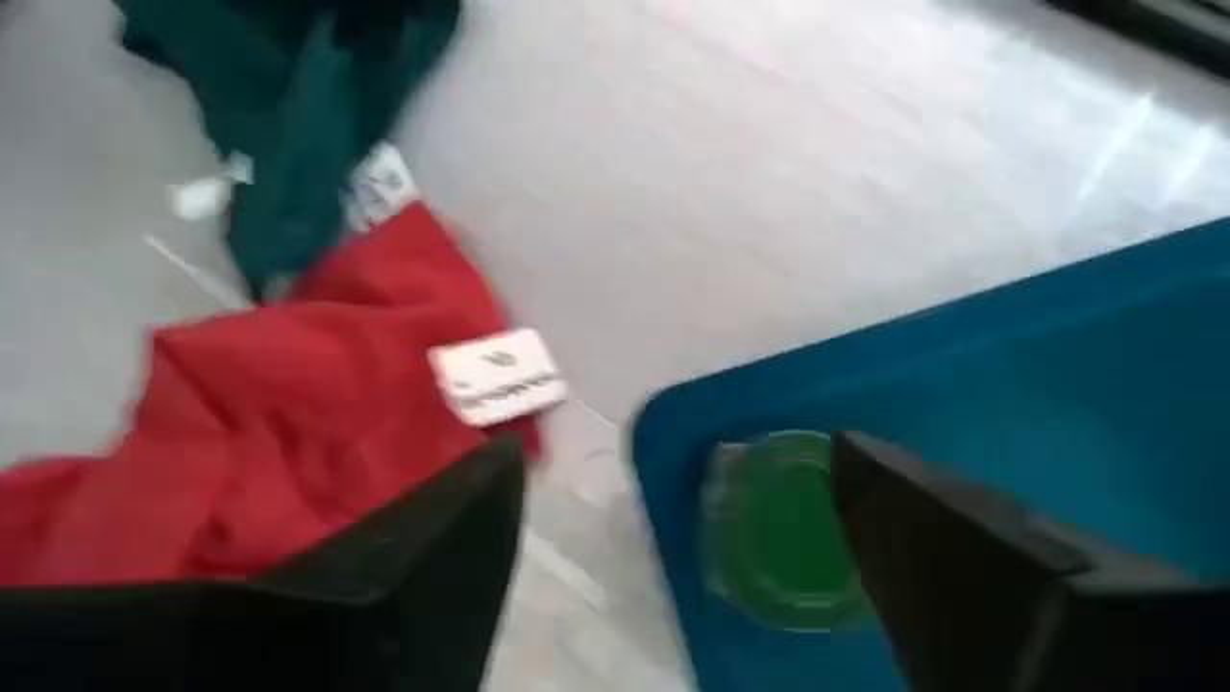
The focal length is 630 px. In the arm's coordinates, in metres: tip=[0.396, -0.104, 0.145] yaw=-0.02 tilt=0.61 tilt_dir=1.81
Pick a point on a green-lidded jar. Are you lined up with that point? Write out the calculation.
Green-lidded jar: pixel (781, 529)
Where the gripper would land if lowered straight down: (719, 476)
Error right in the image ≈ 0.018 m
Error up in the image ≈ -0.015 m
Image right, in the arm's axes = (cos(yaw), sin(yaw)) = (cos(-0.02), sin(-0.02)) = (1.000, -0.020)
Image up, in the arm's axes = (-sin(yaw), cos(yaw)) = (0.020, 1.000)
Move = error right × image right + error up × image up = 0.018 × (1.000, -0.020) + (-0.015) × (0.020, 1.000) = (0.018, -0.015) m
Goal = tip + move = (0.396, -0.104) + (0.018, -0.015) = (0.414, -0.119) m
Length of the move = √(0.018² + (-0.015)²) = 0.023 m
Lined up (within 0.02 m)? 0.023 ≥ 0.02, so no
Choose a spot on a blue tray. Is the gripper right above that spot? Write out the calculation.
Blue tray: pixel (1077, 366)
Where the gripper would land if lowered straight down: (719, 476)
Error right in the image ≈ 0.141 m
Error up in the image ≈ 0.043 m
Image right, in the arm's axes = (cos(yaw), sin(yaw)) = (cos(-0.02), sin(-0.02)) = (1.000, -0.020)
Image up, in the arm's axes = (-sin(yaw), cos(yaw)) = (0.020, 1.000)
Move = error right × image right + error up × image up = 0.141 × (1.000, -0.020) + 0.043 × (0.020, 1.000) = (0.142, 0.040) m
Goal = tip + move = (0.396, -0.104) + (0.142, 0.040) = (0.538, -0.064) m
Length of the move = √(0.142² + 0.040²) = 0.148 m
Lined up (within 0.02 m)? 0.148 ≥ 0.02, so no
